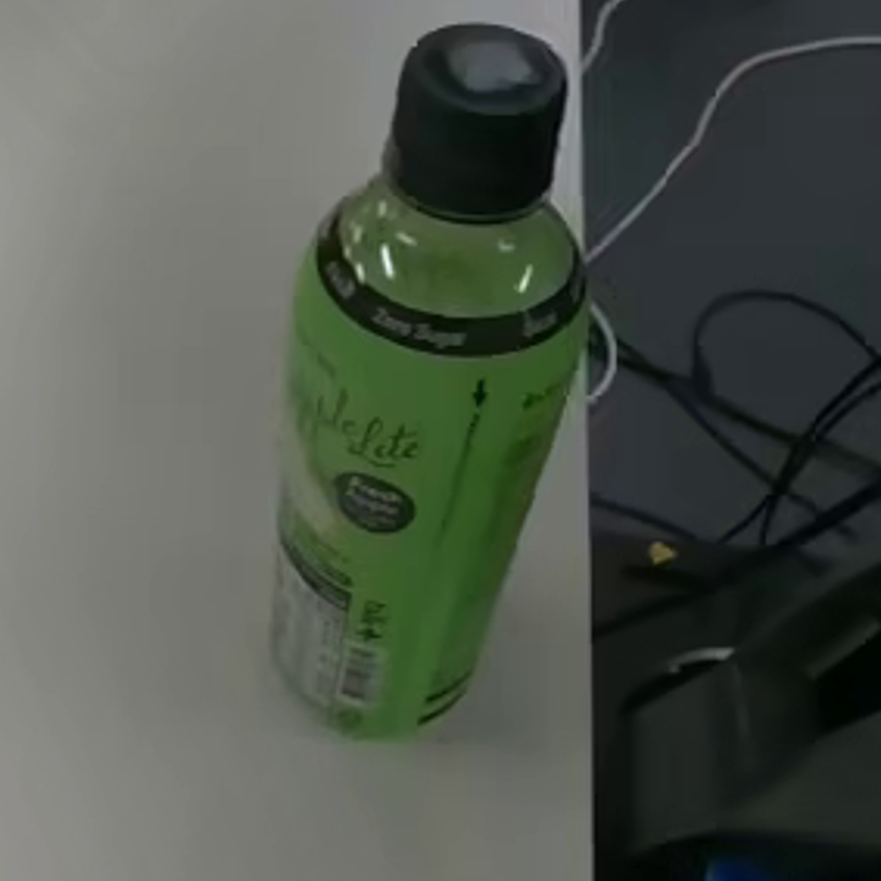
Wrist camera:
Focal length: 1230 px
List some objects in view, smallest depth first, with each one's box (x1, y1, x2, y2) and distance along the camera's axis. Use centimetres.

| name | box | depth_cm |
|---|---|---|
| green plastic bottle | [271, 25, 585, 735] | 23.7 |
| black cable | [588, 492, 704, 545] | 133.4 |
| white cable | [588, 302, 620, 408] | 144.5 |

